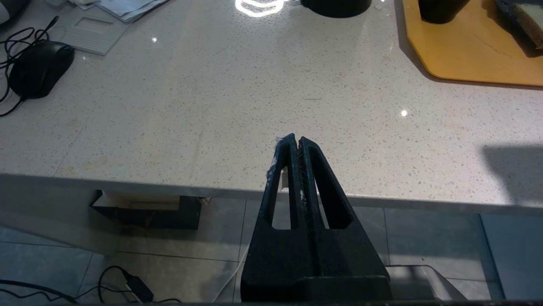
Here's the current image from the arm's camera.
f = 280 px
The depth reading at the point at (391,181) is 34.4cm.
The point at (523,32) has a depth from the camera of 46.8cm.
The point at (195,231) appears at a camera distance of 122.2cm.
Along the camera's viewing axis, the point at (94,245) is 105.3cm out.
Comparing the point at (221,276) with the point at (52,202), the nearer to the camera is the point at (52,202).
